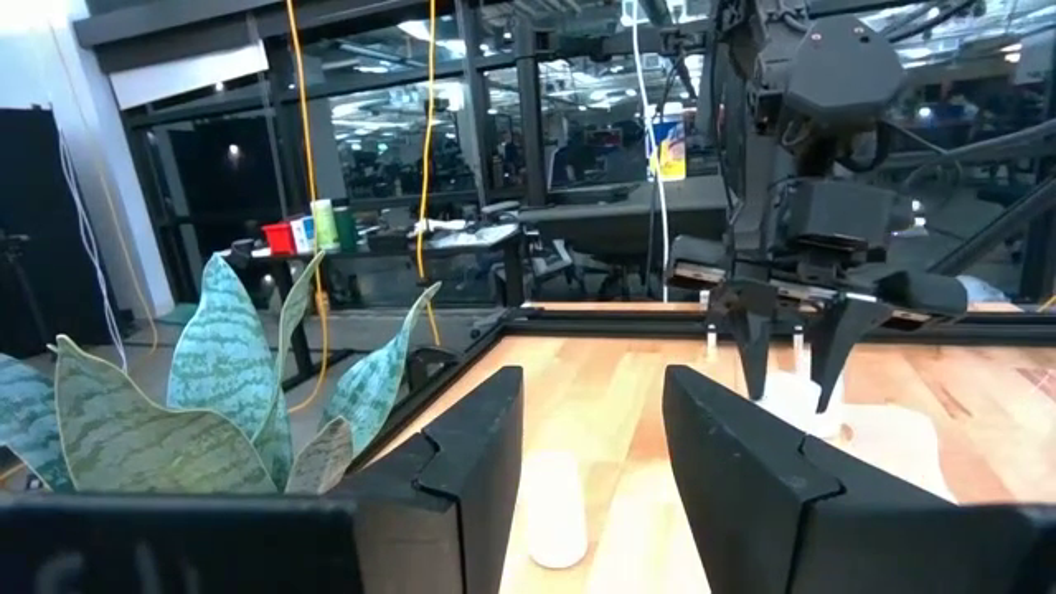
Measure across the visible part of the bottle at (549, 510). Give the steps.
Physical span ≈ 4.0 cm
Edge pixels: (526, 512), (584, 507)
Span in the image = √((584 − 526)² + (512 − 507)²) = 58 px
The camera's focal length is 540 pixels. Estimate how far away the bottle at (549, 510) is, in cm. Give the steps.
Distance from the camera = focal length × physical span / span in the image = 540 × 4.0 / 58 = 37.2 cm
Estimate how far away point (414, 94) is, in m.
3.479
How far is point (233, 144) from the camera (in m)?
3.627
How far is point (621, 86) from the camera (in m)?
3.120
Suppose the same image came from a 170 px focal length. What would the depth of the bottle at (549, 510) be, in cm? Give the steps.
Distance from the camera = focal length × physical span / span in the image = 170 × 4.0 / 58 = 11.7 cm
